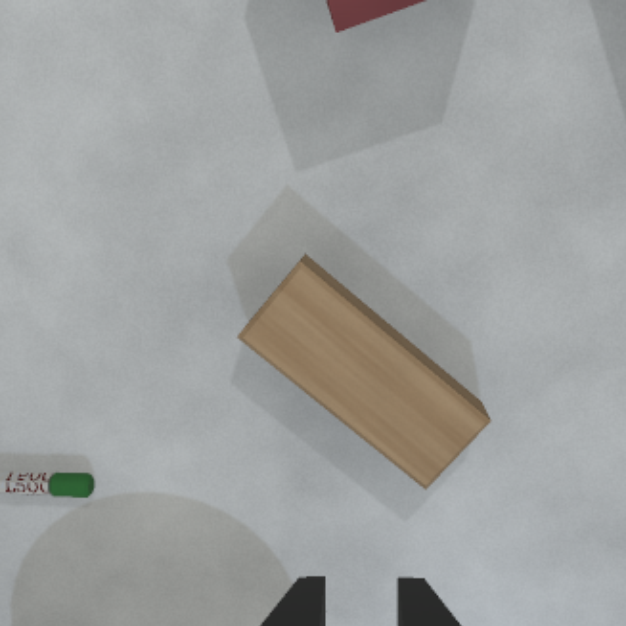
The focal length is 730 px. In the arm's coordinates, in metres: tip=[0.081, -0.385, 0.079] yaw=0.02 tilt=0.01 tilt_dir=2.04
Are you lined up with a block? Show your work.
Block: pixel (364, 372)
Where the gripper would land: (364, 394)
Offset right in the picture ≈ 0.000 m
Offset up in the picture ≈ 0.006 m
Picture right, in the arm's axes = (cos(yaw), sin(yaw)) = (cos(0.02), sin(0.02)) = (1.000, 0.020)
Picture up, in the arm's axes = (-sin(yaw), cos(yaw)) = (-0.020, 1.000)
Move = offset right × picture right + offset up × picture up = 0.000 × (1.000, 0.020) + 0.006 × (-0.020, 1.000) = (0.000, 0.006) m
New position = tip + move = (0.081, -0.385) + (0.000, 0.006) = (0.081, -0.379) m
Distance to move = √(0.000² + 0.006²) = 0.006 m
Lined up (within 0.02 m)? 0.006 < 0.02, so yes
